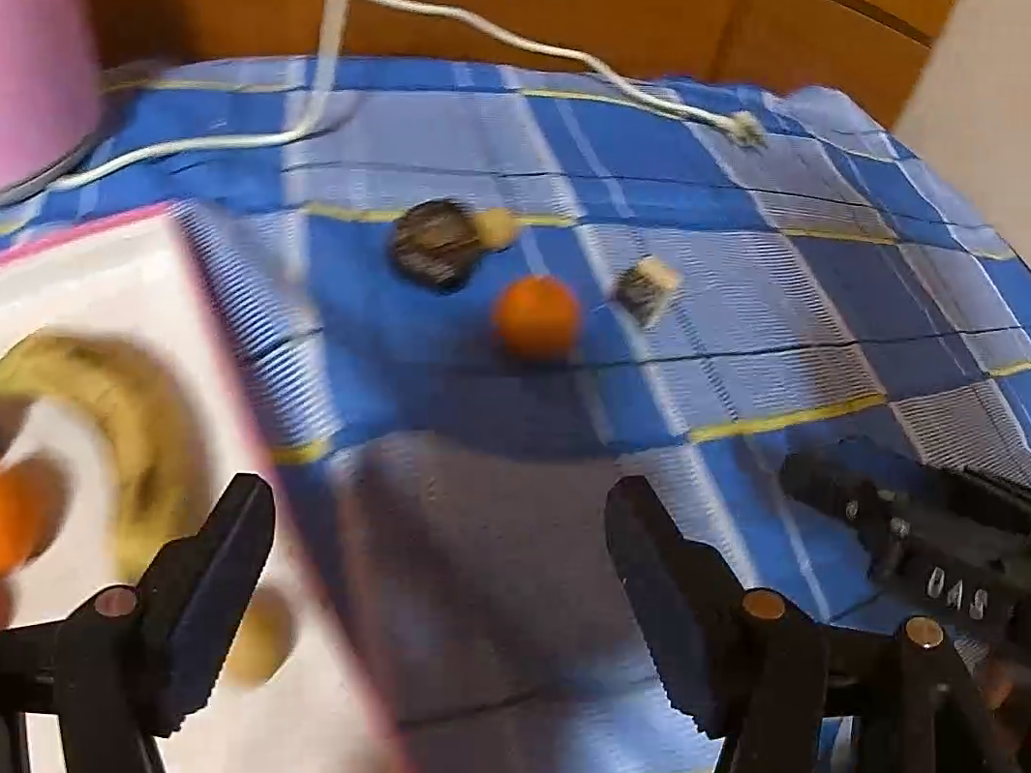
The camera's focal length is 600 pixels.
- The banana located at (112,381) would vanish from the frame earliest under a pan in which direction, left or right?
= right
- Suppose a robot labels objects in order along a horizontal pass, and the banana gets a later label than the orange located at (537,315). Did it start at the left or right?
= right
